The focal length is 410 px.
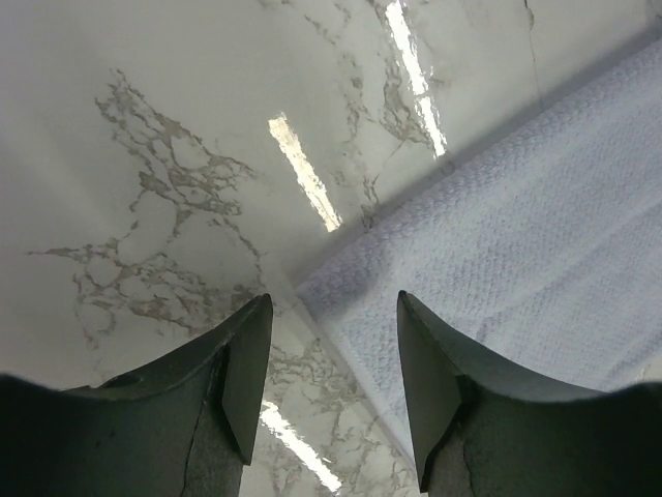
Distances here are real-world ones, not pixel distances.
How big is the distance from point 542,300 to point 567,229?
40 mm

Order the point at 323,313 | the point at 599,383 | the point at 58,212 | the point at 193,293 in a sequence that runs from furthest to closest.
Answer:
the point at 599,383 > the point at 323,313 > the point at 193,293 > the point at 58,212

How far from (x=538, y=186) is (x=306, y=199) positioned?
0.377ft

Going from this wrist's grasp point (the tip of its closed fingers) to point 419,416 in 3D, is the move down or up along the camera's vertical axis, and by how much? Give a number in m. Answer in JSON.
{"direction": "down", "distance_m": 0.026}

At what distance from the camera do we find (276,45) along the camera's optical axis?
126mm

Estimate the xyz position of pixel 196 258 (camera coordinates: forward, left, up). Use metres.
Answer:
(0.136, 0.047, -0.003)

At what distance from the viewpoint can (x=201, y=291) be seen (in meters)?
0.14

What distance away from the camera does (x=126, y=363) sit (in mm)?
137

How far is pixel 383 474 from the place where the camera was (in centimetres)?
22.1

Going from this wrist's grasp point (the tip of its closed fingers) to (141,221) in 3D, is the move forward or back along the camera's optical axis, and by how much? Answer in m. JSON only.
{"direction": "back", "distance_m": 0.025}

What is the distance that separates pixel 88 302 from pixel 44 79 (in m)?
0.06

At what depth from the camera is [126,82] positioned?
0.11 meters

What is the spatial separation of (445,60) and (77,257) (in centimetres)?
14.4

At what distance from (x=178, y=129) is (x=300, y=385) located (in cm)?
11.2

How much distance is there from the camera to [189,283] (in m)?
0.14

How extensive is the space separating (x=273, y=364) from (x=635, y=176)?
0.714 feet

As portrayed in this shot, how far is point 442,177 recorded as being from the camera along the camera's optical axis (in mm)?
172

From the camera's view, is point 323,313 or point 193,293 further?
point 323,313

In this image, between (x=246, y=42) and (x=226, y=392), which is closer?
(x=226, y=392)

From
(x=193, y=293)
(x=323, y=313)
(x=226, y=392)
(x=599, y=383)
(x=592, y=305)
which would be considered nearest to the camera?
(x=226, y=392)

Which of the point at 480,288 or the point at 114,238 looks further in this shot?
the point at 480,288

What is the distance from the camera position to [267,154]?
135mm

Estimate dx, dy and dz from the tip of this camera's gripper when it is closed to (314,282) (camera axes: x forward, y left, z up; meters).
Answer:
(0.008, 0.007, 0.006)

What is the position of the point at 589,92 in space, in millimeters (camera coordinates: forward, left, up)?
(183, -115, 72)

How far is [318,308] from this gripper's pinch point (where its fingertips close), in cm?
1.4

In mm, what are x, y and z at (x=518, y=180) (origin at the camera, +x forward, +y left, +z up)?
(183, -82, 32)

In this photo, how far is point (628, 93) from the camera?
0.19 metres
